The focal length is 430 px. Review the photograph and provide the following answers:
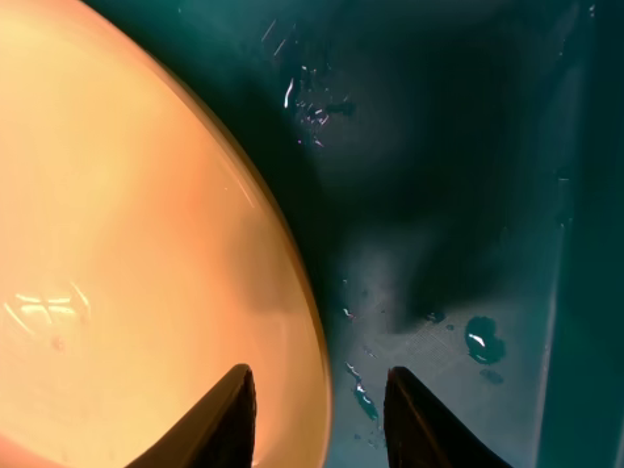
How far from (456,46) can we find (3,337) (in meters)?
0.16

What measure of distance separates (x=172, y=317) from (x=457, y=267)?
7.8 cm

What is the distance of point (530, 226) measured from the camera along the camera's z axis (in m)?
0.09

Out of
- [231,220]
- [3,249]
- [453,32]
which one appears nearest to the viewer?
[453,32]

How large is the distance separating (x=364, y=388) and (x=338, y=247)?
4.3 cm

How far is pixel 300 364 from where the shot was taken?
11.8cm

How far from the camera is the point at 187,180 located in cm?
10.3

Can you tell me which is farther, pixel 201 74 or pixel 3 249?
pixel 3 249

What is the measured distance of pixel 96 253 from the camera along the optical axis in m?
0.12

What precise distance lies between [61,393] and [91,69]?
0.357 feet

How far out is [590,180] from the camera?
82 mm

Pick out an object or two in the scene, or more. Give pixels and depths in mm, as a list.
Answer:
- wet tray floor (453, 260): 97 mm
- plate (99, 234): 115 mm

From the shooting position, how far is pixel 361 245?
0.10 m

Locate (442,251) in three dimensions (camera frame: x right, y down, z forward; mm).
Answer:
(30, 4, 97)

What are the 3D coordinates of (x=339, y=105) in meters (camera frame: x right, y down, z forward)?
(0.006, -0.027, 0.090)

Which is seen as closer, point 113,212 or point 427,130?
point 427,130

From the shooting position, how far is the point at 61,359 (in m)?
0.14

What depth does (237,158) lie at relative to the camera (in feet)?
0.32
